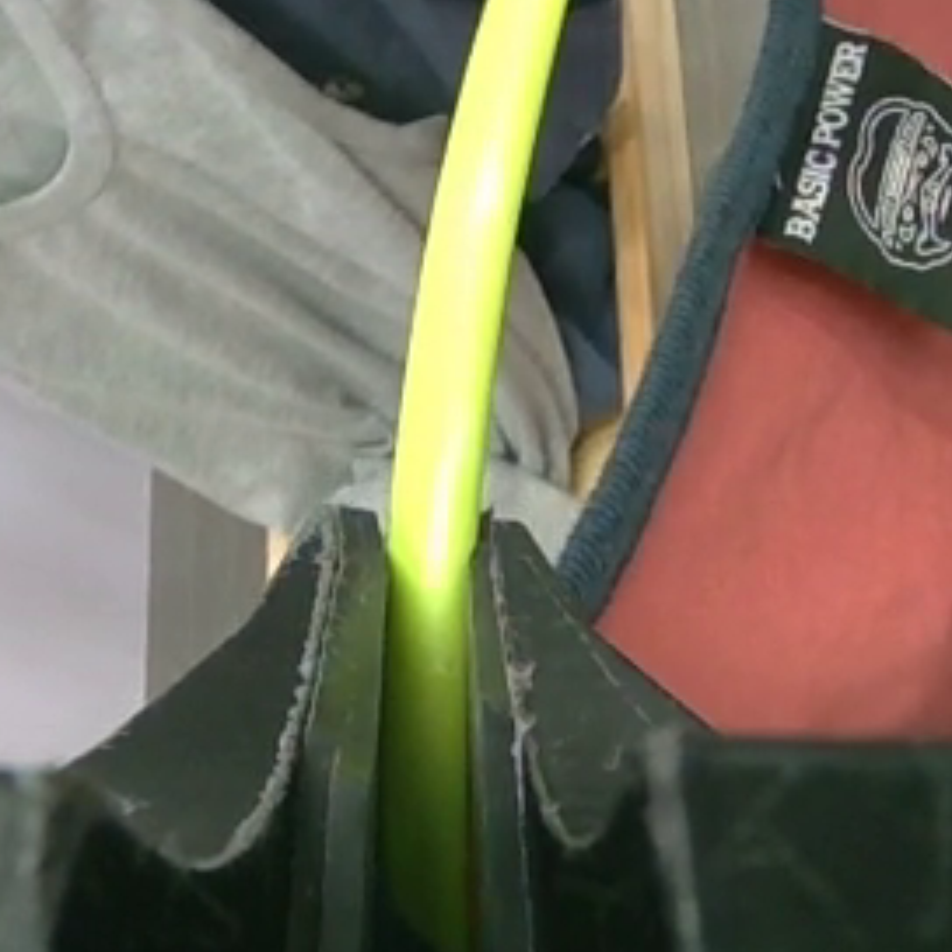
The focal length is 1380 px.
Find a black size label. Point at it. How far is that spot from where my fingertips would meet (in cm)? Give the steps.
Where the fingertips would meet: pixel (420, 540), depth ≈ 14.9 cm
Black size label: pixel (911, 180), depth ≈ 20.4 cm
Forward = object depth - fingertip depth = 20.4 - 14.9 = 5.5 cm
Right of the fingertips ≈ 7.2 cm
Down from the fingertips ≈ -4.7 cm
Straight-line distance = √(forward² + right² + down²) = √(5.5² + 7.2² + (-4.7)²) = 10.2 cm
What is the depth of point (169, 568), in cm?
84.7
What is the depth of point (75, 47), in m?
0.453
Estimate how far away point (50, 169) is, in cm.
51.4
